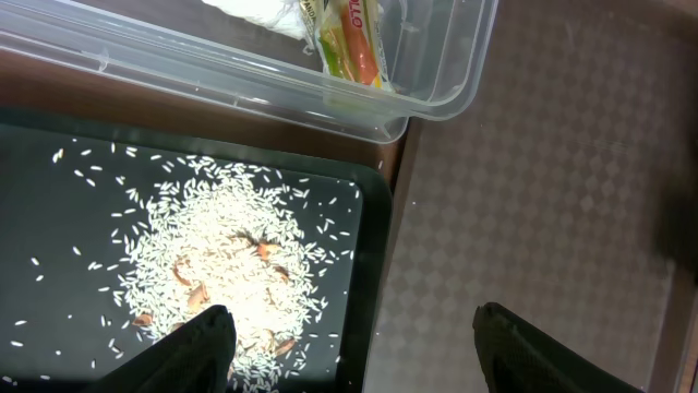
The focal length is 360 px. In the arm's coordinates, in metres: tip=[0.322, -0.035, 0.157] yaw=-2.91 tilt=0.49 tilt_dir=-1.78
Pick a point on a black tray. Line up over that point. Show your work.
Black tray: at (47, 195)
Where the gripper would land: (299, 240)
Error right in the image ≈ -0.157 m
Error up in the image ≈ 0.031 m
Image right, in the arm's axes = (cos(yaw), sin(yaw)) = (cos(-2.91), sin(-2.91)) = (-0.973, -0.230)
Image up, in the arm's axes = (-sin(yaw), cos(yaw)) = (0.230, -0.973)
Move = error right × image right + error up × image up = -0.157 × (-0.973, -0.230) + 0.031 × (0.230, -0.973) = (0.160, 0.006) m
Target = tip + move = (0.322, -0.035) + (0.160, 0.006) = (0.482, -0.029) m
Length of the move = √(0.160² + 0.006²) = 0.160 m
Already lined up (within 0.02 m)? 0.160 ≥ 0.02, so no
